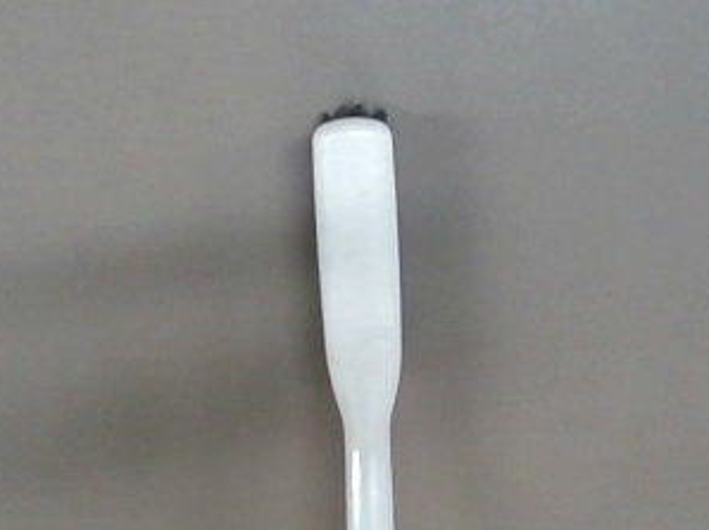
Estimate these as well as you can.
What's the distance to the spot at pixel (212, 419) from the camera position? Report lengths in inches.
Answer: 20.5 inches
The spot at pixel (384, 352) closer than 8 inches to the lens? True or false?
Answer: false
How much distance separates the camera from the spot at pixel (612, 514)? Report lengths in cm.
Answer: 52.5 centimeters
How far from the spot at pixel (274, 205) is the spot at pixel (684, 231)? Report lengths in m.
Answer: 0.215 meters
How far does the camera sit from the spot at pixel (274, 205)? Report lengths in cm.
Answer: 49.1 centimeters
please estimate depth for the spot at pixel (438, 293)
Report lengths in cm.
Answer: 49.9 centimeters
